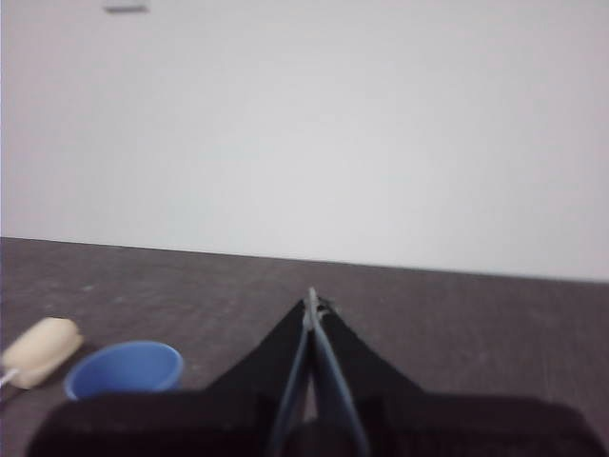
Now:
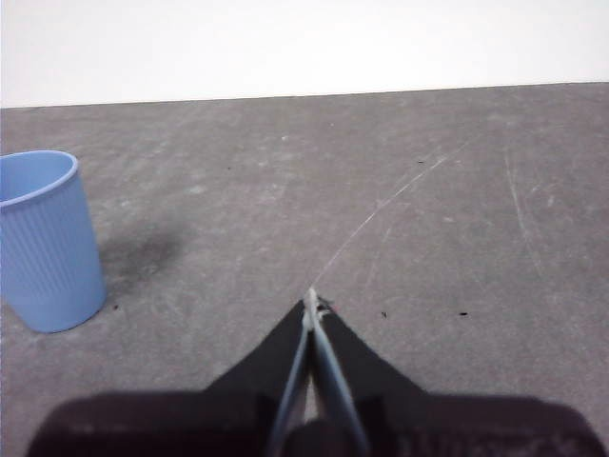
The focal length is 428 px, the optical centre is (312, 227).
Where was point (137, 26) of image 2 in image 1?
[226, 196]
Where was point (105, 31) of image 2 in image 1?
[199, 198]
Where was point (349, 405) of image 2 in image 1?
on the gripper
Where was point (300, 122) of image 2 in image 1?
[353, 295]
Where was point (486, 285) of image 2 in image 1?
out of view
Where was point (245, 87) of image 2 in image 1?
[306, 251]
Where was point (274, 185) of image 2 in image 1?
hidden
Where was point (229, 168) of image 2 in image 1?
hidden
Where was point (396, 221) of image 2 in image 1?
hidden
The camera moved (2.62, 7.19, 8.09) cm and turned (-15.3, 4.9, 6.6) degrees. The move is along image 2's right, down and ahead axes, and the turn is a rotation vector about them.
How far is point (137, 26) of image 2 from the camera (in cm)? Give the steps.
Same point in image 1: (226, 196)
Lens distortion: small
Corrected for the turn = (226, 196) rotated by (15.3, -4.9, -6.6) degrees = (171, 87)
Parallax in y = 87 − 26 = 61 px
Pixels from centre = 87 − 227 = -140 px
Depth = (focal length × move down − pixels from centre × move ahead) / parallax = (428 × 7.19 − (-140) × 8.09) / 61 = (3077.32 − (-1132.6)) / 61 = 4209.92 / 61 = 69.0 cm
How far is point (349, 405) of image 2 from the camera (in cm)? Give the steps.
Same point in image 1: it moves with the camera, so can't triangulate
Depth by eye ≈ 7.8 cm
